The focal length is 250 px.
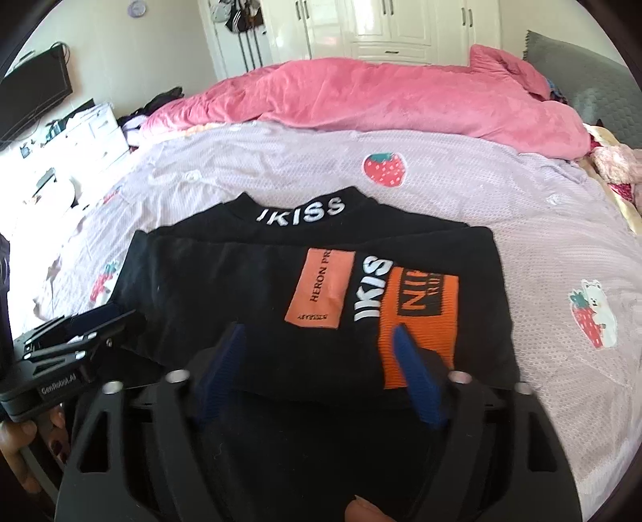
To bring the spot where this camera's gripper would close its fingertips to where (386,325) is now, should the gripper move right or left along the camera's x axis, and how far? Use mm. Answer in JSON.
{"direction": "right", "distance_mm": 42}

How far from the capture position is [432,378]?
7.2cm

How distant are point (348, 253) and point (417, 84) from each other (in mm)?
343

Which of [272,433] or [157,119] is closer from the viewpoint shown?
[272,433]

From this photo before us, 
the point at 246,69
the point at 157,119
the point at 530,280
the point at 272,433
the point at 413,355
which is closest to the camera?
the point at 413,355

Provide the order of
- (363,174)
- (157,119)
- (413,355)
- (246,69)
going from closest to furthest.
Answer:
1. (413,355)
2. (363,174)
3. (157,119)
4. (246,69)

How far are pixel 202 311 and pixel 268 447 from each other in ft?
0.365

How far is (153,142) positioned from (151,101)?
153.1 cm

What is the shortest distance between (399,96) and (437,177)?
0.547 ft

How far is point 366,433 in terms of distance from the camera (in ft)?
0.384

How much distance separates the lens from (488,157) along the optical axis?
0.961ft

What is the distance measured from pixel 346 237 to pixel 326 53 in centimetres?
250.0

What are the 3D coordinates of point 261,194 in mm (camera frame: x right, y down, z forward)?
(-72, -89, 299)

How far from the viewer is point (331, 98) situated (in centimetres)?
37.7

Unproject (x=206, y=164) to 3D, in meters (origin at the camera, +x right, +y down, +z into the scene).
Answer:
(-0.199, -0.178, 0.381)

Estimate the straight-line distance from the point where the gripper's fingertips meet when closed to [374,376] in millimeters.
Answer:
43

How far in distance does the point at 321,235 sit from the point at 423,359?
0.164 m

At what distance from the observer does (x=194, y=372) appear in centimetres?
7.2

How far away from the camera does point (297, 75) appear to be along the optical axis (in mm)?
418

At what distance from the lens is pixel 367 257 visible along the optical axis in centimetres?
19.0

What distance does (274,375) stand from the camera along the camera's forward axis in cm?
14.2

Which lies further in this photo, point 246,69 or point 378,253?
point 246,69

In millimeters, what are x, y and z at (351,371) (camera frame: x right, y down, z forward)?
(20, 63, 135)

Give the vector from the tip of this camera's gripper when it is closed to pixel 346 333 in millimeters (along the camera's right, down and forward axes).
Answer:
(17, 9, 27)

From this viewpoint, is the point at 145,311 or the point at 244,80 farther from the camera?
the point at 244,80

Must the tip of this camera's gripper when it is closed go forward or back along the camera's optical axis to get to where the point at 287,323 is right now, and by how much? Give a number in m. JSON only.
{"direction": "forward", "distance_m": 0.041}

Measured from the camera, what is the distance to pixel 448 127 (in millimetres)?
324
